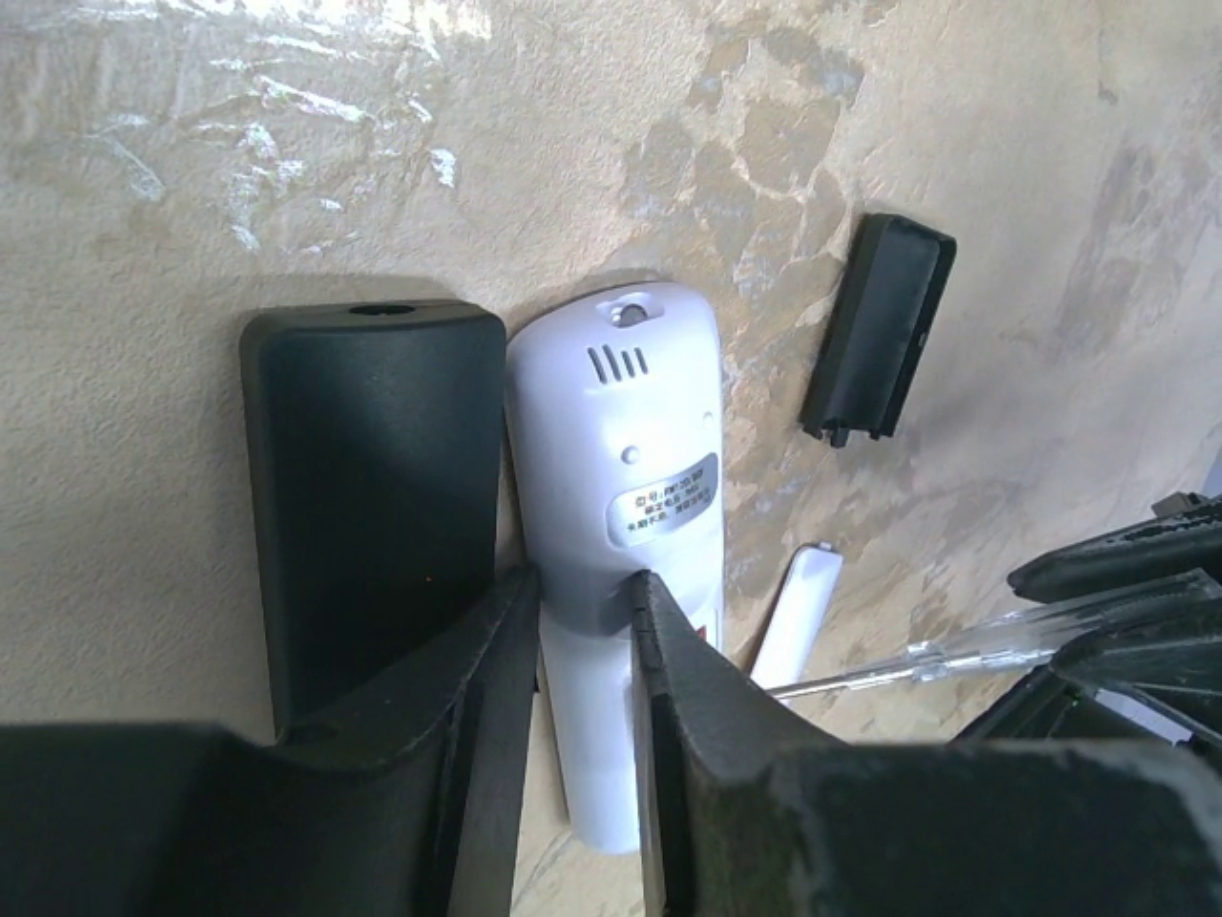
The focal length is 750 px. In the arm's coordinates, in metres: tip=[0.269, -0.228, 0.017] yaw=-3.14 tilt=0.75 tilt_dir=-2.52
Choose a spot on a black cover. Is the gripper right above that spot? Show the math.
Black cover: at (898, 272)
Going straight down, the gripper lands at: (582, 587)
Error right in the image: about 0.102 m
Error up in the image: about 0.051 m
Image right, in the arm's axes = (cos(yaw), sin(yaw)) = (cos(-3.14), sin(-3.14)) = (-1.000, -0.002)
Image up, in the arm's axes = (-sin(yaw), cos(yaw)) = (0.002, -1.000)
Move = error right * image right + error up * image up = 0.102 * (-1.000, -0.002) + 0.051 * (0.002, -1.000) = (-0.102, -0.051) m
New position = tip + move = (0.269, -0.228) + (-0.102, -0.051) = (0.167, -0.279) m
Distance to move = sqrt((-0.102)^2 + (-0.051)^2) = 0.114 m
Lined up (within 0.02 m)? 0.114 >= 0.02, so no
